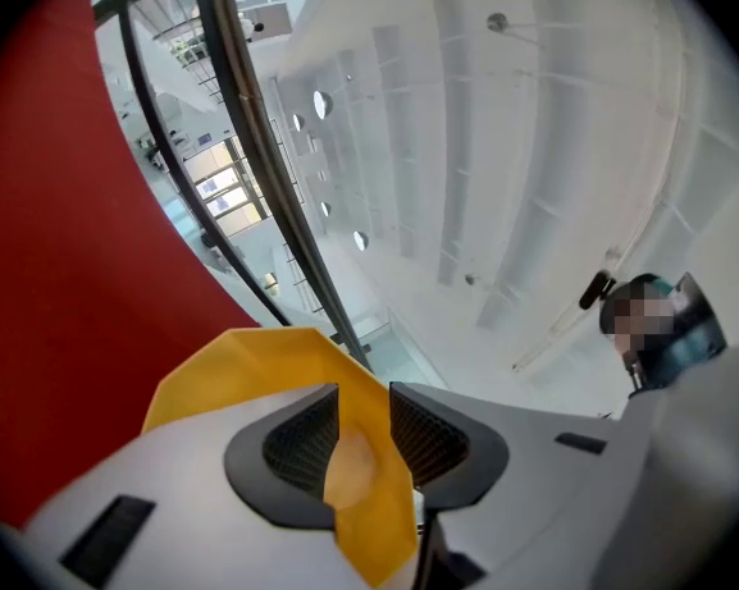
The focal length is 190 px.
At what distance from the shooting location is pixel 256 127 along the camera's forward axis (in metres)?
0.299

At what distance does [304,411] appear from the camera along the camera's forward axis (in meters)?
0.078

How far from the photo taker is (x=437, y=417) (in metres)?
0.073

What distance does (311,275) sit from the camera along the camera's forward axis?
0.628m

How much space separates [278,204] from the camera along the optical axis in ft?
1.417

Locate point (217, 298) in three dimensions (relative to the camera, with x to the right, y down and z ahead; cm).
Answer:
(-33.8, 1.0, 36.3)

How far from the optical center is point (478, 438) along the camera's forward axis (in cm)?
5.4

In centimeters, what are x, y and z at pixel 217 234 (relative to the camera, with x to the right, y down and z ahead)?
(-40.3, -15.9, 42.0)

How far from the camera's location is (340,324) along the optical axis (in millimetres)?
853

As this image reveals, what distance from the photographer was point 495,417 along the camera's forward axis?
6.3 centimetres

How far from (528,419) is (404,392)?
61 mm

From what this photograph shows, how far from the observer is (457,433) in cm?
6.2

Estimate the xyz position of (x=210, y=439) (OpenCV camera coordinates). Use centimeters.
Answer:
(-5.7, 5.3, 4.8)
